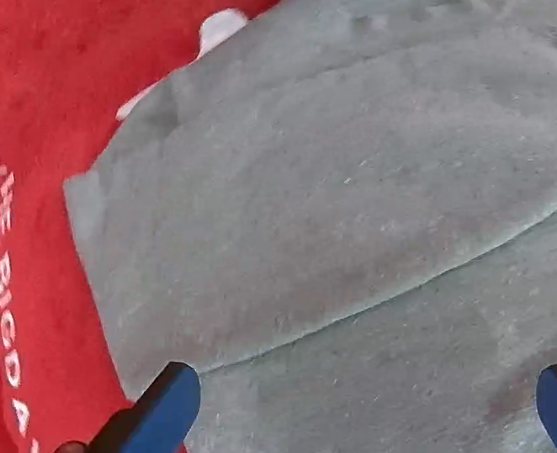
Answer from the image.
In camera coordinates, the grey sweater at (x=430, y=206) has a depth of 18 cm.
In the comparison between the spot at (x=425, y=345) and the spot at (x=150, y=147), the closer to the camera is the spot at (x=425, y=345).
The spot at (x=264, y=141) sits 21 cm from the camera.
The spot at (x=441, y=103) has a depth from the camera of 19 cm.
Along the camera's viewing axis, the spot at (x=498, y=91) is 18 cm out.
Seen from the camera, the spot at (x=307, y=333) lies at a depth of 18 cm.
The spot at (x=425, y=345) lies at a distance from the spot at (x=264, y=141) of about 13 cm.
